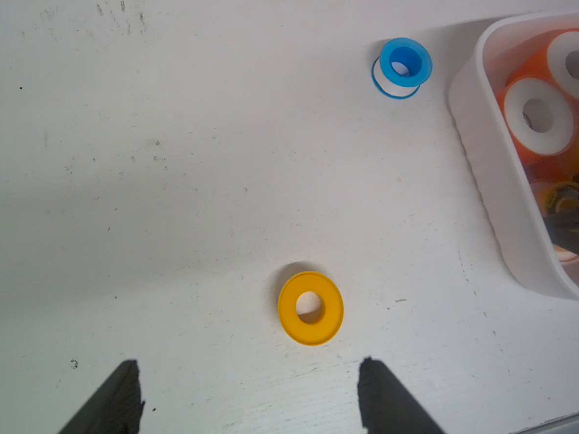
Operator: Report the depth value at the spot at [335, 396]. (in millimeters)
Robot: 293mm or so.
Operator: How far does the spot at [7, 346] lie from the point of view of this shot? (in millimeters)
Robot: It's 263mm away.
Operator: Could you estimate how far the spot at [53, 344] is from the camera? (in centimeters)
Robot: Looks like 27cm.
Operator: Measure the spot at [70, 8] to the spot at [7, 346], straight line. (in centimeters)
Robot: Just about 32cm.
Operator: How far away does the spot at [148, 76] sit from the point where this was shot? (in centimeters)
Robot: About 32cm from the camera.
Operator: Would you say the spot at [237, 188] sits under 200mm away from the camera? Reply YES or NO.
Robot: NO.
